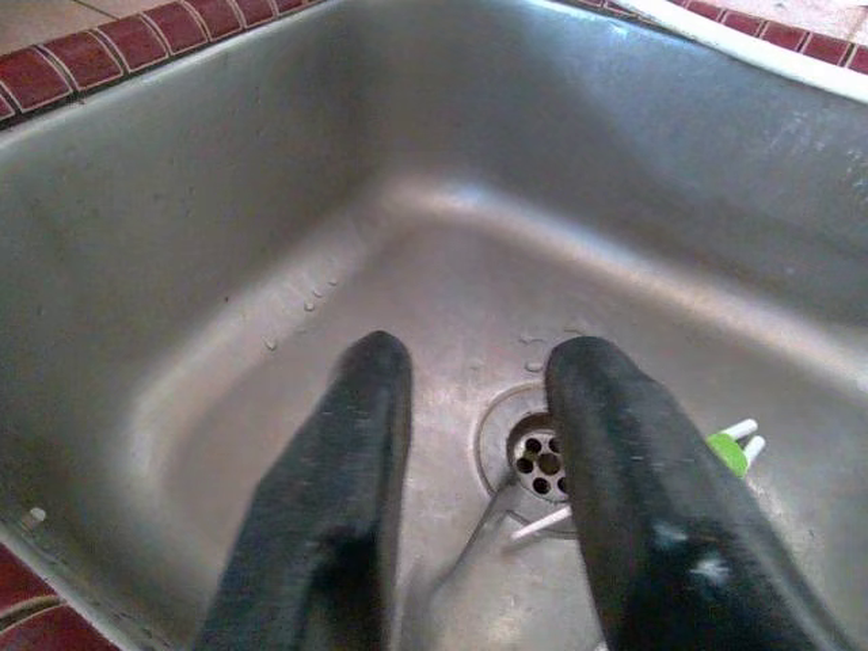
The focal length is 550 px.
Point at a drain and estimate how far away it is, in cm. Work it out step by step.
Location: (517, 440)
Endpoints: (500, 395), (538, 516)
Size in pixels = sqrt((538 - 500)^2 + (516 - 395)^2) = 127 px
True size: about 6.7 cm
Depth = focal length * true size / size in pixels = 550 * 6.7 / 127 = 29.0 cm
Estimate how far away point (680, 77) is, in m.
0.269
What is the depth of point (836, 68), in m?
0.238
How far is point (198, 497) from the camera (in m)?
0.255
